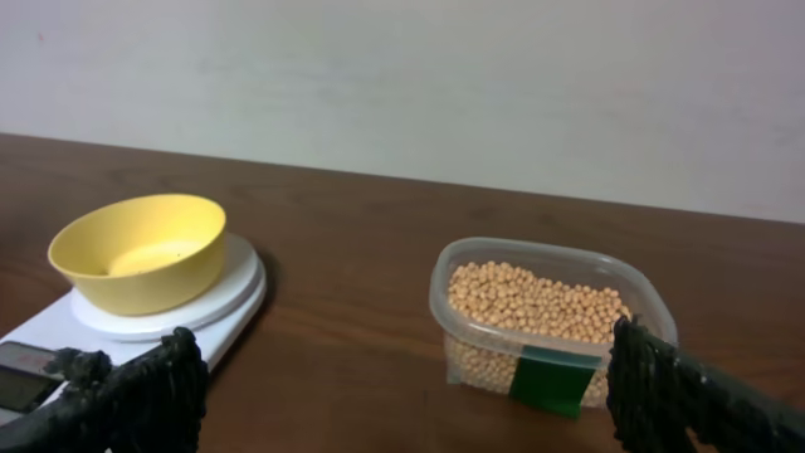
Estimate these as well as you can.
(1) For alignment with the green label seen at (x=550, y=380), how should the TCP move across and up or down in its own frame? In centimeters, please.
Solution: The gripper should go 9.6 centimeters to the right and 12.8 centimeters down.
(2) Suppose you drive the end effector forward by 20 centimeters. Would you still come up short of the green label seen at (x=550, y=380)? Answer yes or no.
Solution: No.
